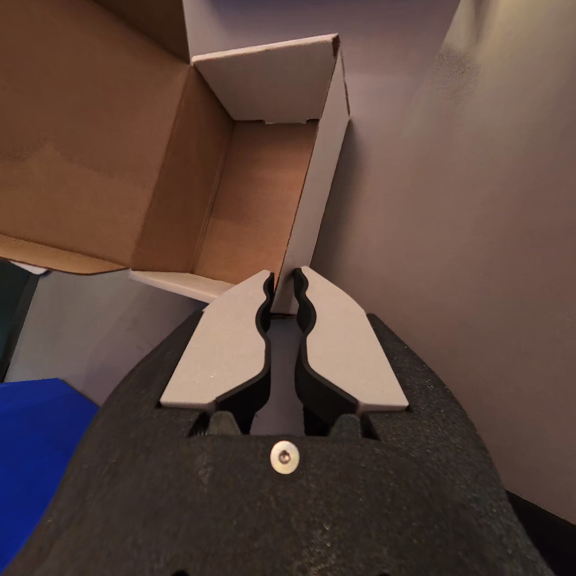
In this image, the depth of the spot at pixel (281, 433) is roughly 6.5 in.
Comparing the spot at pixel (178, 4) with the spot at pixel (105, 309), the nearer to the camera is the spot at pixel (178, 4).
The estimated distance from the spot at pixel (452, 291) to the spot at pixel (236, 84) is 7.9 in.
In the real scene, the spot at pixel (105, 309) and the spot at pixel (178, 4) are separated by 9.6 in, point to point.
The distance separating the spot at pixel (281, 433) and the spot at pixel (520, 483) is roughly 5.0 in.
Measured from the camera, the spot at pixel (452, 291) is 5.5 in away.
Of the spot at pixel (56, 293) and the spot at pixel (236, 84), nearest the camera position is the spot at pixel (236, 84).
